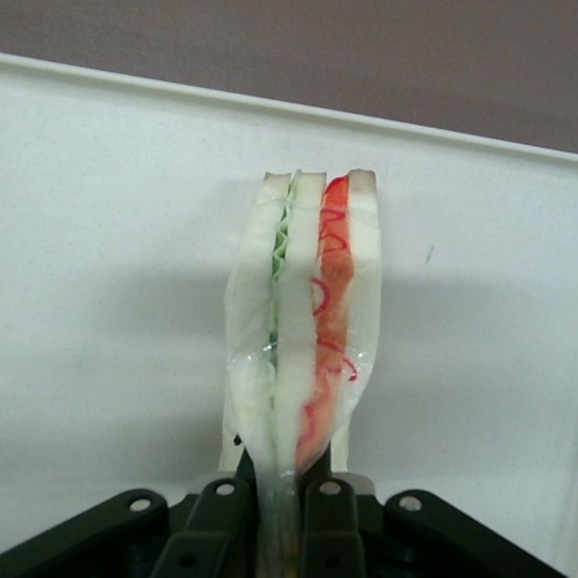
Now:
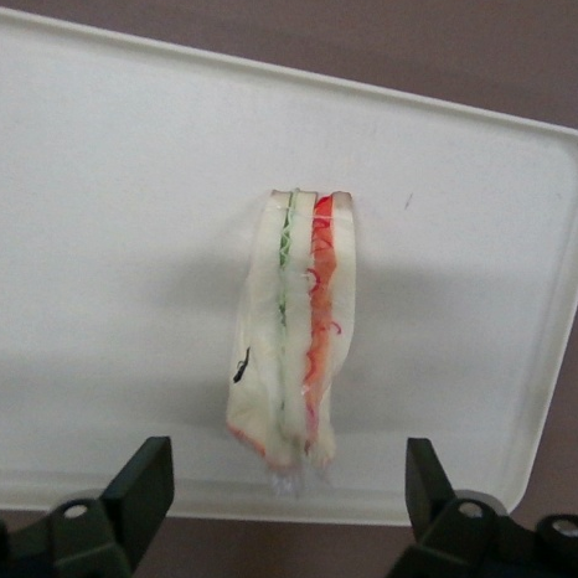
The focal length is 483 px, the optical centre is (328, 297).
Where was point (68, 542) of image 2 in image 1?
on the gripper
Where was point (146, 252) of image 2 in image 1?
[110, 331]
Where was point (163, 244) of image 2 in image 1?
[130, 321]
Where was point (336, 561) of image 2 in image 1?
out of view
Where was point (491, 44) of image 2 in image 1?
[520, 65]
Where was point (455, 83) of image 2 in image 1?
[480, 113]
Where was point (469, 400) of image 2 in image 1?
[509, 484]
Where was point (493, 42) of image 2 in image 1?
[522, 64]
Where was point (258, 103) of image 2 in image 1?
[244, 144]
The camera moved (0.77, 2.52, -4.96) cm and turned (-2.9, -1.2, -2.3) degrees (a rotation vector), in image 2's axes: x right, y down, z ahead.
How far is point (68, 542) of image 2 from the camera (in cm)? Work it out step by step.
Match in image 1: it moves with the camera, so can't triangulate
Estimated depth ~ 9.8 cm
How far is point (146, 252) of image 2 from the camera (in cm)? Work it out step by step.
Match in image 1: (110, 331)
Lens distortion: small
Corrected for the turn = (110, 331) rotated by (2.9, 1.2, 2.3) degrees = (122, 298)
Parallax in y = 298 - 252 = 46 px
Pixels from centre = 298 - 297 = 1 px
Depth = (focal length * move down - pixels from centre * move ahead) / parallax = (483 * 2.52 - 1 * (-4.96)) / 46 = (1217.16 - (-4.96)) / 46 = 1222.12 / 46 = 26.6 cm
